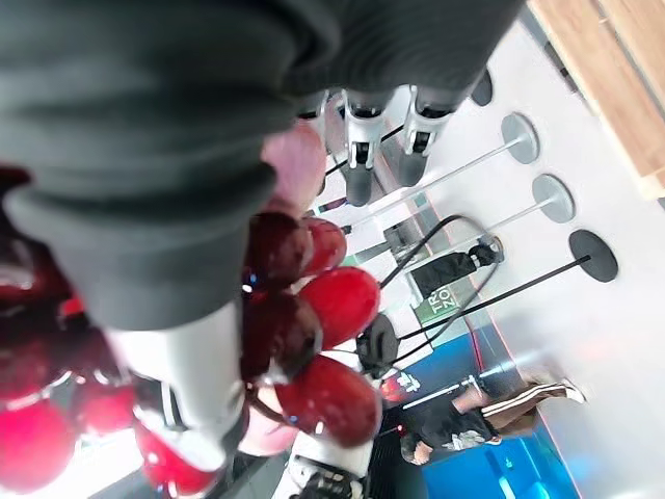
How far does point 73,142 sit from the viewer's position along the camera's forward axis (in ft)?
0.149

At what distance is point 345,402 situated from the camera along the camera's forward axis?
0.353ft

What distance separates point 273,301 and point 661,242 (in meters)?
1.357

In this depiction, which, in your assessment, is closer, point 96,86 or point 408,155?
point 96,86

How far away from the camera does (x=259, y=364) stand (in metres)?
0.099

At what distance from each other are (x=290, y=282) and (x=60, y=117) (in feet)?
0.251

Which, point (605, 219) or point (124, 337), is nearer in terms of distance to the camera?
point (124, 337)

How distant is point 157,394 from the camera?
0.076 m

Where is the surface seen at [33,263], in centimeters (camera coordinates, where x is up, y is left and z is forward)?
(0.0, 6.6, 7.6)

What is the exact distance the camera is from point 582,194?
1180 mm

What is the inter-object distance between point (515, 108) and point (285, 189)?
1615 millimetres

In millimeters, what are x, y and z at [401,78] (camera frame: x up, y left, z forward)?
(44, -20, 77)

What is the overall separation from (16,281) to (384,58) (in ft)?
0.322

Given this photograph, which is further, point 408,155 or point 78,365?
point 408,155

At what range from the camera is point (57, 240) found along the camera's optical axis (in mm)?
55

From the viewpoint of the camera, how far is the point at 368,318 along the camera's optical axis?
0.415 feet

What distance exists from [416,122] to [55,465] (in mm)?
168

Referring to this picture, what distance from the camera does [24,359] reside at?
0.081 m

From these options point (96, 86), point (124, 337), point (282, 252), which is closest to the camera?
point (96, 86)

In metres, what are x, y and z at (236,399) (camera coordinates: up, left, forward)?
(-0.037, 0.022, 0.089)

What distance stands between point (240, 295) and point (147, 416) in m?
0.037

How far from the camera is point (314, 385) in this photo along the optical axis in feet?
0.357

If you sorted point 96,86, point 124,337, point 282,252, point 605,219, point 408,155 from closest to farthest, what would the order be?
point 96,86
point 124,337
point 282,252
point 408,155
point 605,219
